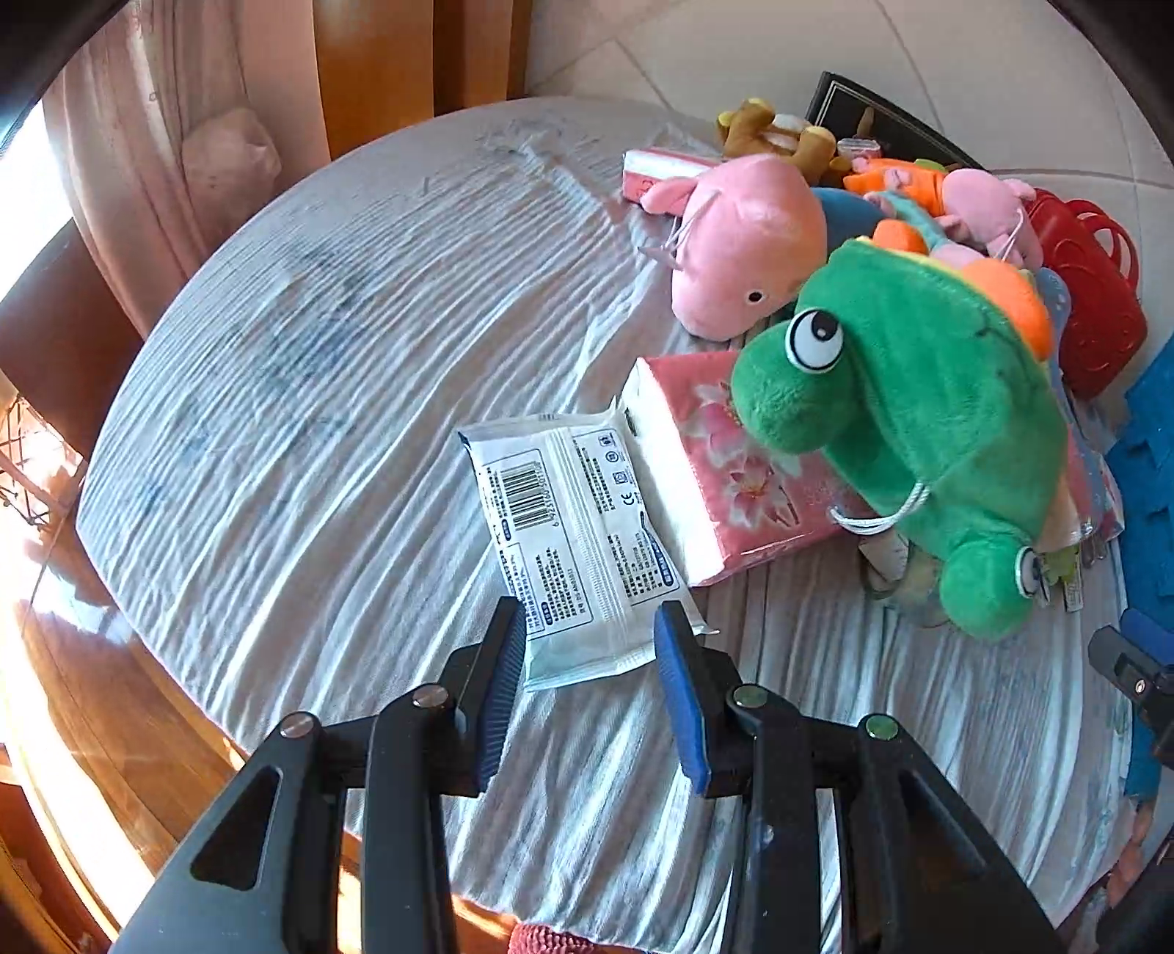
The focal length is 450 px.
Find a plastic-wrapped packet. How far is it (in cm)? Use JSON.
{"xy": [580, 555], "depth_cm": 16.0}
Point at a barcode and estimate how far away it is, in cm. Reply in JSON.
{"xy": [527, 494], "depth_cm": 17.1}
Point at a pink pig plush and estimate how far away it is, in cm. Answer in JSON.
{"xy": [752, 236], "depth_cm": 18.4}
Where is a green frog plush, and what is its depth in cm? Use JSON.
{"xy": [899, 369], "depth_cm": 9.2}
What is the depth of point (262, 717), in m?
0.135
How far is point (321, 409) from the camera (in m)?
0.201
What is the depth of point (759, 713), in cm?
7.0
